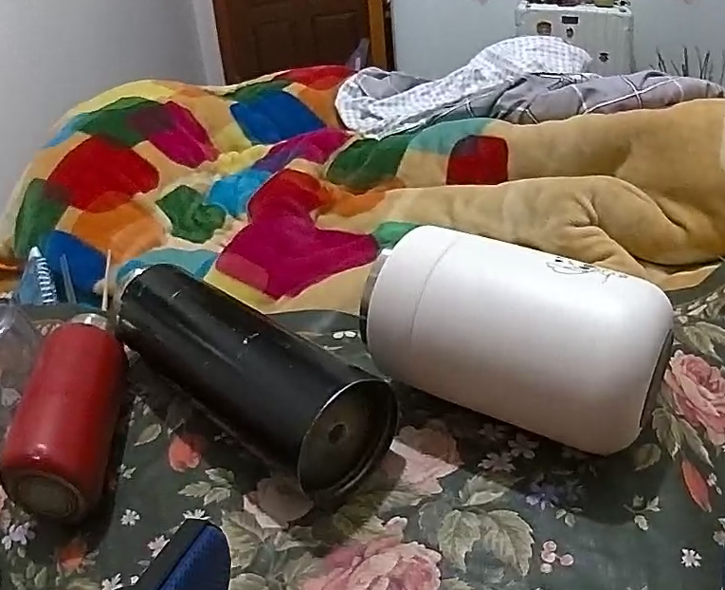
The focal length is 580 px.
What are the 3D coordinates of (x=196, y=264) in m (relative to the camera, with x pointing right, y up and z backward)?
(-0.192, 0.038, -0.658)

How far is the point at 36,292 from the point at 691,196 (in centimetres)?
75.2

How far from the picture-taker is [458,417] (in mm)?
294

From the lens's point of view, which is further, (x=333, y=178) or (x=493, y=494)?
(x=333, y=178)

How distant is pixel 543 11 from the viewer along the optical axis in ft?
5.13

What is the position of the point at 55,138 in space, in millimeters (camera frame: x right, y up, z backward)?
(-527, 273, -874)

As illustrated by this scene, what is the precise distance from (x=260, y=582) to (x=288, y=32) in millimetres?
2778

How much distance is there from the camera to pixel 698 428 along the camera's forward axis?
283 millimetres

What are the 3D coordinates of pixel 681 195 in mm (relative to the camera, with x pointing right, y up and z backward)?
(325, 112, -539)

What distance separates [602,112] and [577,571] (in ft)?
1.97

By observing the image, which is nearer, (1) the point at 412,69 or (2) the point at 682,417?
(2) the point at 682,417

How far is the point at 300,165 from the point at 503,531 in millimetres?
644

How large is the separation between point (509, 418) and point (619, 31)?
5.452 ft

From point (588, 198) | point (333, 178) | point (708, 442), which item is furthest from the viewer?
point (333, 178)

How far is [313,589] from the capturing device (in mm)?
229

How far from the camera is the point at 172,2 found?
7.928ft

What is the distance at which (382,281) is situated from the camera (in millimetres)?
276

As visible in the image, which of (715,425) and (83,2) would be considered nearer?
(715,425)

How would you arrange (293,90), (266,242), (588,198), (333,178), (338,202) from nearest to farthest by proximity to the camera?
(588,198), (266,242), (338,202), (333,178), (293,90)

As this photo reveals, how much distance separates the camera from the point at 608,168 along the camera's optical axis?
609 millimetres

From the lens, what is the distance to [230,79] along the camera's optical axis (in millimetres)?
2805

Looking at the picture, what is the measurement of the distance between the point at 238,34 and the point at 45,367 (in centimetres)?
274.9

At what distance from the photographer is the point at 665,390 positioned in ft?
0.96
